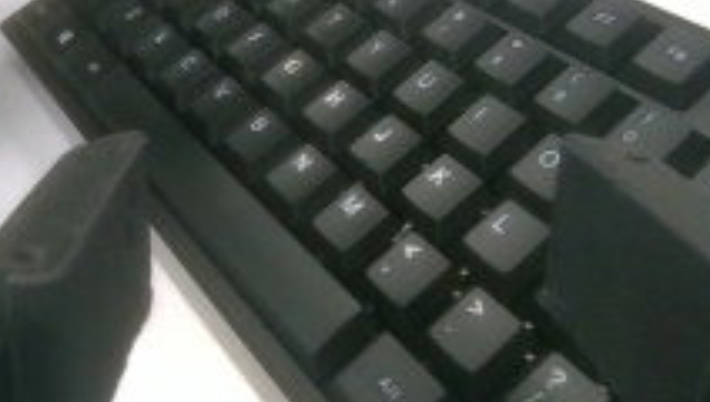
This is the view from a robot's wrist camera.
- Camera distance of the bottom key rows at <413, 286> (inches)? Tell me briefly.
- Roughly 6 inches from the viewpoint.
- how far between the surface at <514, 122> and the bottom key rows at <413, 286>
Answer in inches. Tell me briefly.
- About 2 inches, straight-line.
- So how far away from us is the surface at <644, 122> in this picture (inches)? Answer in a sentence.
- The depth is 6 inches.
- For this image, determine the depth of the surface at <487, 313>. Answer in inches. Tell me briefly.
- Maybe 6 inches.
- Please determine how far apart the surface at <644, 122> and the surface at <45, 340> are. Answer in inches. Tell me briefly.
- Best guess: 5 inches.
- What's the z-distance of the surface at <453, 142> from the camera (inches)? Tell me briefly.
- Around 7 inches.
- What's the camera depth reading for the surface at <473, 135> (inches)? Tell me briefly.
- Roughly 7 inches.
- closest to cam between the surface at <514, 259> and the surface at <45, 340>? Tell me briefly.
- the surface at <45, 340>
